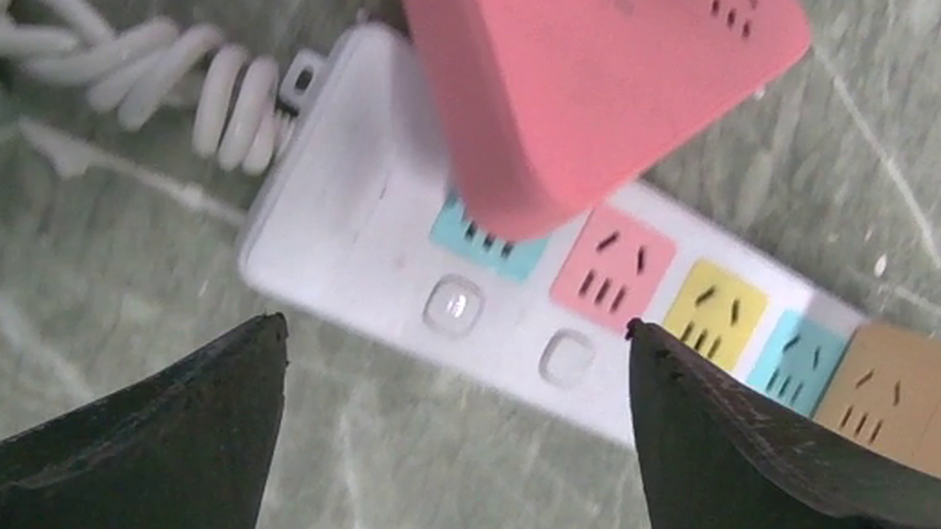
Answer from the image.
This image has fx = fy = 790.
**Question:** A vertical partition drawn in the image halfway between the pink power strip near (x=599, y=39) and the plug near (x=936, y=407) splits the picture in two. Which part holds the pink power strip near (x=599, y=39): left or right?
**Answer:** left

**Question:** Which way should I push the plug near (x=936, y=407) to get it closer to the pink power strip near (x=599, y=39): right or left, from the camera's view?
**Answer:** left

**Question:** Trimming the image upward from its lower edge, which of the pink power strip near (x=599, y=39) or the plug near (x=936, y=407) is the last to be trimmed off?
**Answer:** the pink power strip

